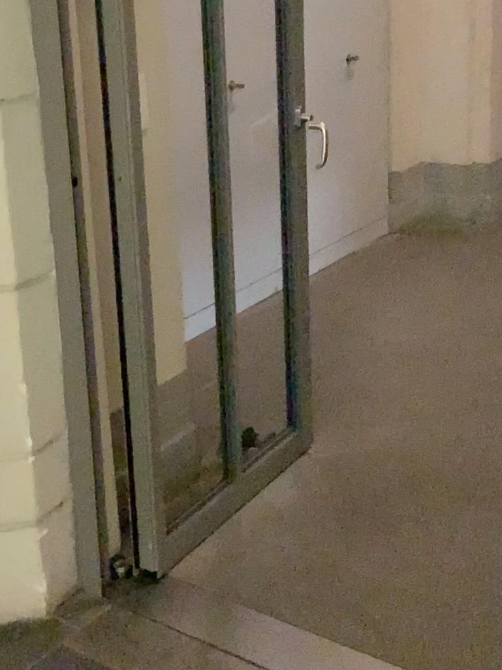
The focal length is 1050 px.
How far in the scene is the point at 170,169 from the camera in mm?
2815

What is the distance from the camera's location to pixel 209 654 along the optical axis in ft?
7.86

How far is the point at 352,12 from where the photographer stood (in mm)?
4821

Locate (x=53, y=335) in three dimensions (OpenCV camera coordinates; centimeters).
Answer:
(-45, 0, 238)

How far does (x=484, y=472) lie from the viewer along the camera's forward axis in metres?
3.11

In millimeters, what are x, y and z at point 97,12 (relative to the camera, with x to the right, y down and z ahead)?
(-329, -688, 2171)

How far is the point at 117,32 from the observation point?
2211 millimetres

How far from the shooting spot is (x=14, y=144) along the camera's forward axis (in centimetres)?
217

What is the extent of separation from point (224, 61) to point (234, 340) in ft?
2.97

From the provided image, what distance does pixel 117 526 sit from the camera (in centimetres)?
259

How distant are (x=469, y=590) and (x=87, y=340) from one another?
3.56 ft

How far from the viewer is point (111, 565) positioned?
2614 mm

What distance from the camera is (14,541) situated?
2.46 metres

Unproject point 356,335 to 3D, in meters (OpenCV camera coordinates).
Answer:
(0.42, 0.00, 4.16)
